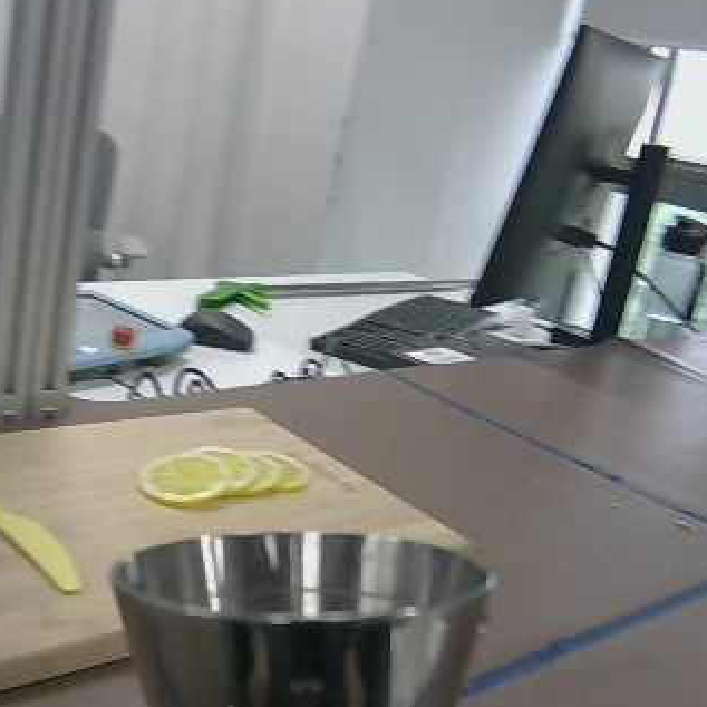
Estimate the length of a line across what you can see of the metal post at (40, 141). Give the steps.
Actual span ~ 6.3 cm
Opposite edges: (1, 137), (94, 147)
Span in the image = sqrt((94 - 1)**2 + (147 - 137)**2) = 94 px
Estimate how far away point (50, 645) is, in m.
0.471
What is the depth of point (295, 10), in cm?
263.6
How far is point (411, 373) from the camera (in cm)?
102.2
